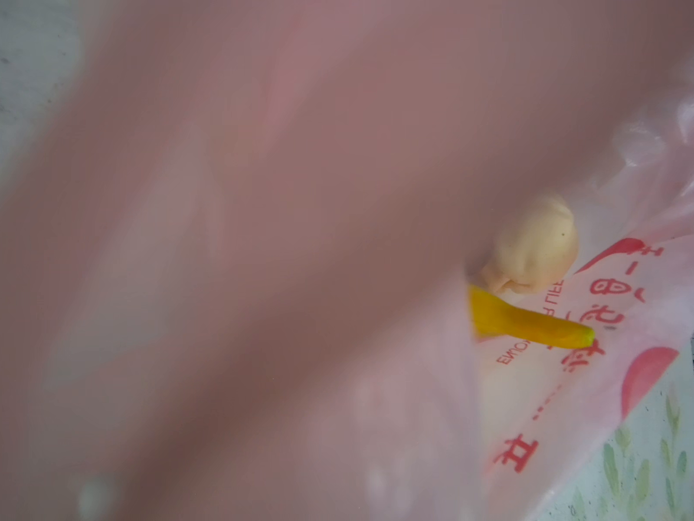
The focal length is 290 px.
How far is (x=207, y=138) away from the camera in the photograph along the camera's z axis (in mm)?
136

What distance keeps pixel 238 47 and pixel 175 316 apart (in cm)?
12.6

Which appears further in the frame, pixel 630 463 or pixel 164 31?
pixel 630 463

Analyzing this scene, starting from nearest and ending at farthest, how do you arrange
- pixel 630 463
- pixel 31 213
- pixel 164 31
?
pixel 31 213
pixel 164 31
pixel 630 463

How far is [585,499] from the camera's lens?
282 millimetres

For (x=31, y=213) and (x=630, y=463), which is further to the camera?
(x=630, y=463)

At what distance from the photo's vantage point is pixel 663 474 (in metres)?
0.380

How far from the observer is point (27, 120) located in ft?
0.347

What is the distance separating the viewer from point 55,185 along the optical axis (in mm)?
108

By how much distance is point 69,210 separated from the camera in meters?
0.109

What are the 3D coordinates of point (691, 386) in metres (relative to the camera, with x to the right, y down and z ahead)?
(0.571, 0.194, 0.478)

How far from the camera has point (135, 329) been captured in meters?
0.119

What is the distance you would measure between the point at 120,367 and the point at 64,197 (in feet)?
0.208

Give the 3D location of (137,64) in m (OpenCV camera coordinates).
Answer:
(-0.090, -0.079, 0.124)

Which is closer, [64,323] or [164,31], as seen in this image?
[64,323]

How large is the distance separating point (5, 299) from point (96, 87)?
3.15 inches

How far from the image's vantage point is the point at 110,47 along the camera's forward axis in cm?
12.0

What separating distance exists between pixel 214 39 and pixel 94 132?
0.228 ft

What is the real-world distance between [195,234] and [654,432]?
57.4cm

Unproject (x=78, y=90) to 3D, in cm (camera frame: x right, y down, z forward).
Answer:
(-10.4, -6.2, 11.4)

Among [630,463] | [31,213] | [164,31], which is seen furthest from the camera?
[630,463]

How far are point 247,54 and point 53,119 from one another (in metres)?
0.086

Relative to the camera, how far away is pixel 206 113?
136mm
